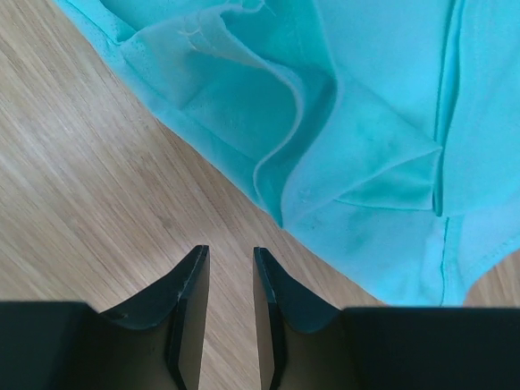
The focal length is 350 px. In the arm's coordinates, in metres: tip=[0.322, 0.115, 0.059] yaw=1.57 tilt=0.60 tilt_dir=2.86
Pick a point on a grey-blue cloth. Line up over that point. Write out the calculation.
Grey-blue cloth: pixel (362, 118)
Going straight down, the gripper lands at: (214, 220)
Offset right in the image: about 0.077 m
Offset up in the image: about 0.055 m
Image right, in the arm's axes = (cos(yaw), sin(yaw)) = (cos(1.57), sin(1.57)) = (0.001, 1.000)
Image up, in the arm's axes = (-sin(yaw), cos(yaw)) = (-1.000, 0.001)
Move = offset right * image right + offset up * image up = 0.077 * (0.001, 1.000) + 0.055 * (-1.000, 0.001) = (-0.055, 0.077) m
Goal = tip + move = (0.322, 0.115) + (-0.055, 0.077) = (0.267, 0.192) m
Distance to move = sqrt((-0.055)^2 + 0.077^2) = 0.095 m
Lined up before the move (within 0.02 m)? 0.095 >= 0.02, so no
